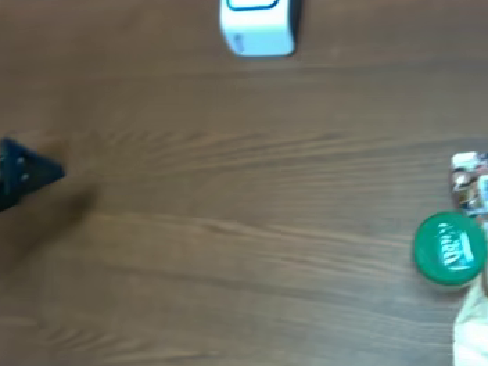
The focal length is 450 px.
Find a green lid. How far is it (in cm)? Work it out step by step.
Position in the image: (449, 239)
Edge pixels: (415, 248), (487, 248)
Size in pixels = 487 - 415 = 72 px
Real size ≈ 6.1 cm
Depth = focal length × real size / size in pixels = 450 × 6.1 / 72 = 38.1 cm
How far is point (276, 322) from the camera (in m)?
0.52
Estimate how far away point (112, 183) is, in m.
0.64
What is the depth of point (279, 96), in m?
0.59
